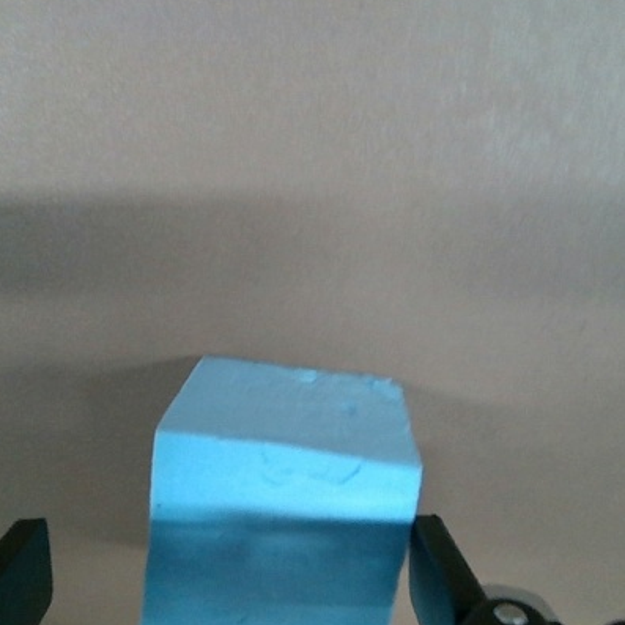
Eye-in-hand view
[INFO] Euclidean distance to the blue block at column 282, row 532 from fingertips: 3.4 cm
